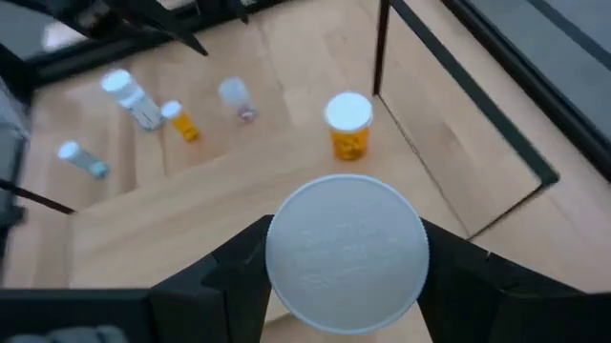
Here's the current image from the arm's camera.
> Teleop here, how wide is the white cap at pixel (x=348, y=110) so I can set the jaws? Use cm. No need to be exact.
5 centimetres.
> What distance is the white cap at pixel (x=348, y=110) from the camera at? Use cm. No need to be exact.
30 centimetres.
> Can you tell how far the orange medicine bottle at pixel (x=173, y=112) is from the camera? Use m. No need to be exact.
0.40 metres.
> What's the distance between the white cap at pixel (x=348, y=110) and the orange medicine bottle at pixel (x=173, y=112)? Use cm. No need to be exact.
24 centimetres.
